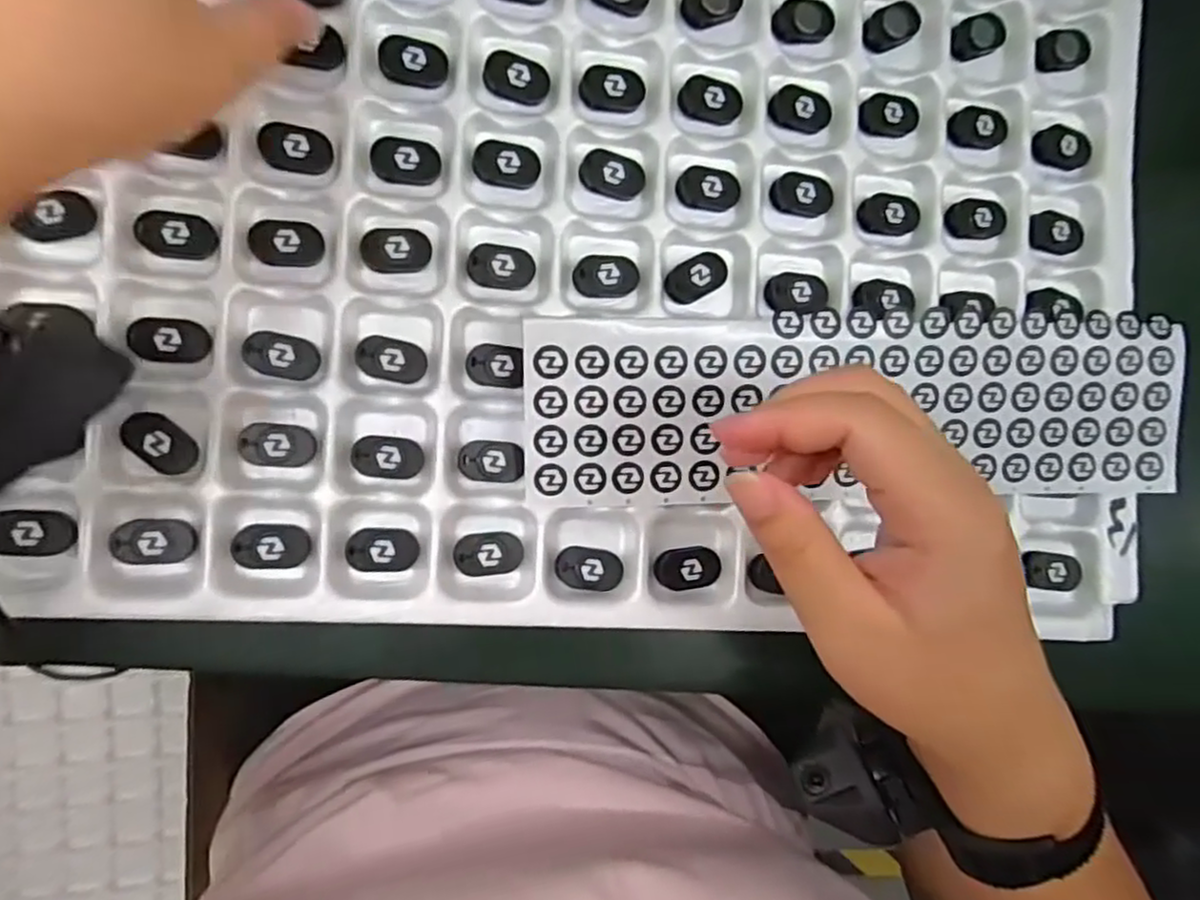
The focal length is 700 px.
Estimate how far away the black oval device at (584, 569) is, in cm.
30.8
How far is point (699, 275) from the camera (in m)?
0.315
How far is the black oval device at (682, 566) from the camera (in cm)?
31.1
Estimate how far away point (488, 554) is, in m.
0.297
